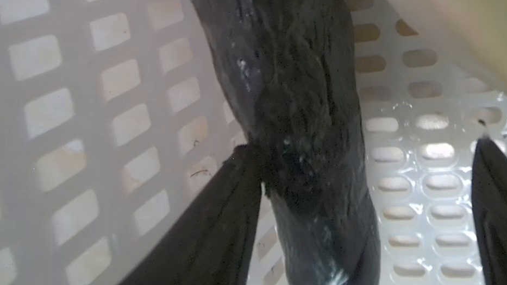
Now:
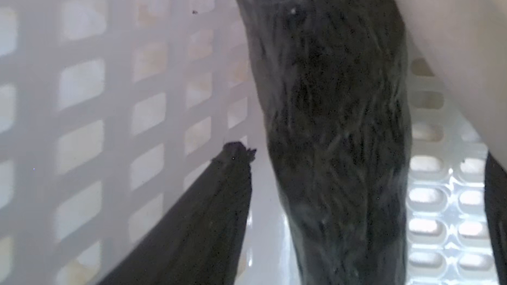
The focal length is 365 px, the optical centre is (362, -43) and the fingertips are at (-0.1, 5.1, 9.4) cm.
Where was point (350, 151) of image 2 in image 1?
[305, 36]
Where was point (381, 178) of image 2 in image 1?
[335, 59]
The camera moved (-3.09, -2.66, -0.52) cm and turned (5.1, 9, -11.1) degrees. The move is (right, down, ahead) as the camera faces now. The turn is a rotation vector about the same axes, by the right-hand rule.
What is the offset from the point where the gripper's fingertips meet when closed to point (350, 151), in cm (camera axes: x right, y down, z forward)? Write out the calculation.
Match in image 1: (305, 36)
Lens distortion: small
With the camera's turn undone = (305, 36) rotated by (-5.1, -9, 11.1) degrees = (224, 56)
Shift in x = 224 − 350 = -126 px
Pixels from centre = 224 − 362 = -138 px
Depth = (focal length × move right − pixels from centre × move ahead) ÷ shift = (365 × (-3.09) − (-138) × (-0.52)) ÷ (-126) = (-1127.85 − 71.76) ÷ (-126) = -1199.61 ÷ (-126) = 9.5 cm
Right of the camera ≈ -0.3 cm
Down from the camera ≈ 4.8 cm
Offset = (right, down, depth) − fingertips = (-0.3, 4.8, 9.5) − (-0.1, 5.1, 9.4) = (-0.2, -0.3, 0.1) cm
Between the fingers? yes
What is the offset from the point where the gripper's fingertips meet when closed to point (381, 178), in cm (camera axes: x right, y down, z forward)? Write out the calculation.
Match in image 1: (335, 59)
Lens distortion: small
With the camera's turn undone = (335, 59) rotated by (-5.1, -9, 11.1) degrees = (251, 85)
Shift in x = 251 − 381 = -130 px
Pixels from centre = 251 − 362 = -111 px
Depth = (focal length × move right − pixels from centre × move ahead) ÷ shift = (365 × (-3.09) − (-111) × (-0.52)) ÷ (-130) = (-1127.85 − 57.72) ÷ (-130) = -1185.57 ÷ (-130) = 9.1 cm
Right of the camera ≈ 0.5 cm
Down from the camera ≈ 5.2 cm
Offset = (right, down, depth) − fingertips = (0.5, 5.2, 9.1) − (-0.1, 5.1, 9.4) = (0.6, 0.1, -0.3) cm
Between the fingers? yes
